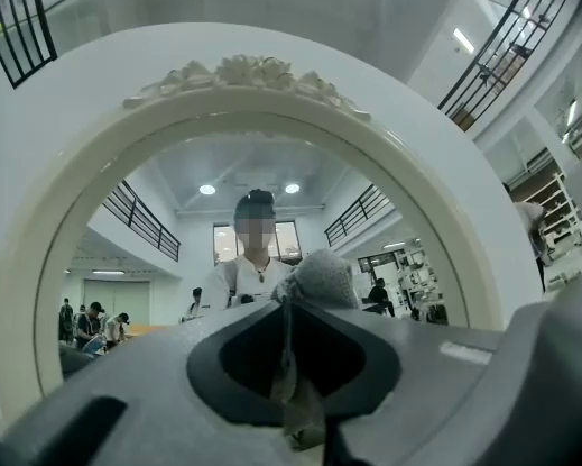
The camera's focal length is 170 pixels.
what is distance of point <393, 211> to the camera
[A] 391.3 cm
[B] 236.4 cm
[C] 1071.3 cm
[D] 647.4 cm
[A]
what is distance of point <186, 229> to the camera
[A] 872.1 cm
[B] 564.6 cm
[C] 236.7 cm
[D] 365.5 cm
[B]
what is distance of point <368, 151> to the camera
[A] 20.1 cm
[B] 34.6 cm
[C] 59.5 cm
[A]
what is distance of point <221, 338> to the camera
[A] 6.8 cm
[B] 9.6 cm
[A]
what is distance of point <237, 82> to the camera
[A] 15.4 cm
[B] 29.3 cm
[A]
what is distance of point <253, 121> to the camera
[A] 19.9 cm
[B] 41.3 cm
[A]
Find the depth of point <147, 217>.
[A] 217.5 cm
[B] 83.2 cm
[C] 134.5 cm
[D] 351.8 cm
[D]
